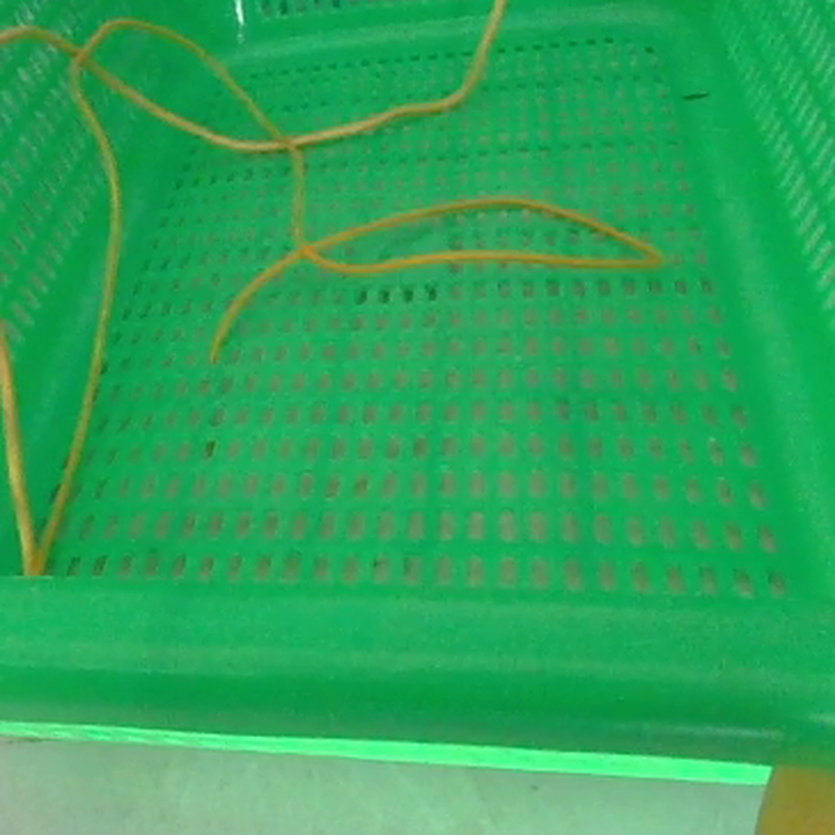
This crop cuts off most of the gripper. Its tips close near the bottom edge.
| the green basket located at (703, 505) horizontal side vs hand | right |
| forward TCP travel left to the green basket located at (703, 505) | 4.0 inches |
